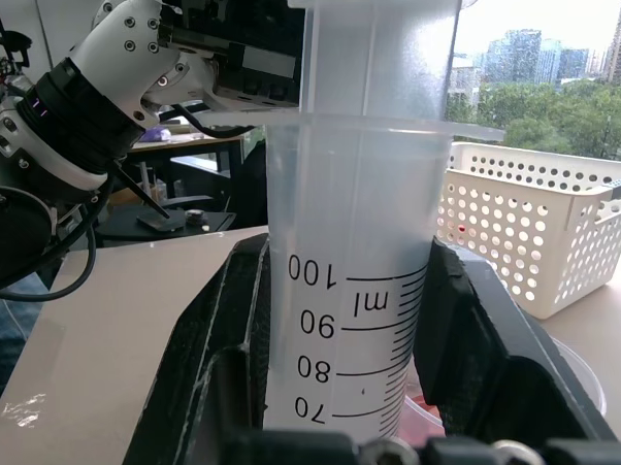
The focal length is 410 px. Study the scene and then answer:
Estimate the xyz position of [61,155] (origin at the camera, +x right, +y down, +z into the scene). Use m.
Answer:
(-0.142, -0.044, 0.227)

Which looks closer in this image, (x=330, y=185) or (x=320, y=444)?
(x=320, y=444)

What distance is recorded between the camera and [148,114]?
9.14 inches

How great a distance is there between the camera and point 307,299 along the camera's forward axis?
0.080m

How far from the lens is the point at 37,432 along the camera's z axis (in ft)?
0.930

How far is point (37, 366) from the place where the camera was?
0.354 metres

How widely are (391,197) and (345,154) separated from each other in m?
0.011

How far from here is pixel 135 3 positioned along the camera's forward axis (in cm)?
20.9

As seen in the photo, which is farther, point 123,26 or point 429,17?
point 123,26

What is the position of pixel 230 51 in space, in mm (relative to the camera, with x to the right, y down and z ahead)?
(-28, -63, 141)

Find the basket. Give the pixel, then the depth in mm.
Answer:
(530,220), 375 mm

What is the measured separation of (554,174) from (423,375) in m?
0.483

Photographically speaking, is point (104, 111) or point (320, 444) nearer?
point (320, 444)

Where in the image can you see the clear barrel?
(356, 292)

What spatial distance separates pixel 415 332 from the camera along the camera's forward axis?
8.9 cm

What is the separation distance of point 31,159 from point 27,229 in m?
0.040

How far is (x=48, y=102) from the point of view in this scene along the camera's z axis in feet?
0.720

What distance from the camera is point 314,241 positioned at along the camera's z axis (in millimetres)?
77

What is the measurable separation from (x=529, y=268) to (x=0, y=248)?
0.419 meters
